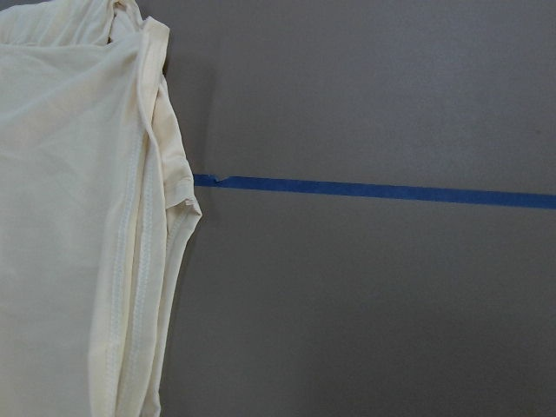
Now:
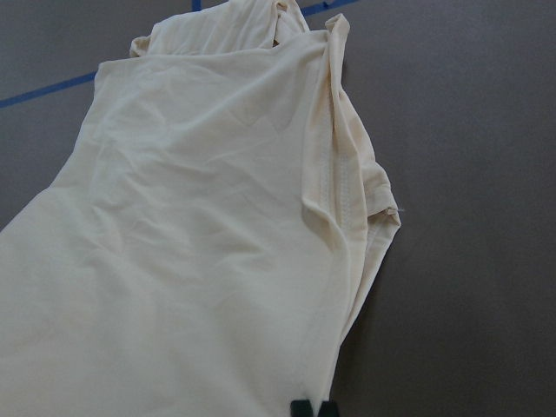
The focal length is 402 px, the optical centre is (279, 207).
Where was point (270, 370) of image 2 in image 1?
out of view
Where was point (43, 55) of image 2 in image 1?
out of view
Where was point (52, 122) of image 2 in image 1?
out of view
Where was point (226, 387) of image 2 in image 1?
out of view
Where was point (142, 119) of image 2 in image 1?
out of view
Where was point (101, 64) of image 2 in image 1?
out of view
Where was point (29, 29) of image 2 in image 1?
out of view
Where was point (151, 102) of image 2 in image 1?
out of view
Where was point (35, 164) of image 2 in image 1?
out of view
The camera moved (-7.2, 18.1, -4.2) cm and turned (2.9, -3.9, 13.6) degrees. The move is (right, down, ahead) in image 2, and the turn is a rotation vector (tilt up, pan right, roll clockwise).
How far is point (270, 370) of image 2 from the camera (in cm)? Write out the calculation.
Same point in image 1: out of view, so can't triangulate
Depth by eye ≈ 25.5 cm
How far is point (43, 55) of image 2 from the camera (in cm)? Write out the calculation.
Same point in image 1: out of view, so can't triangulate
Depth by eye ≈ 45.4 cm
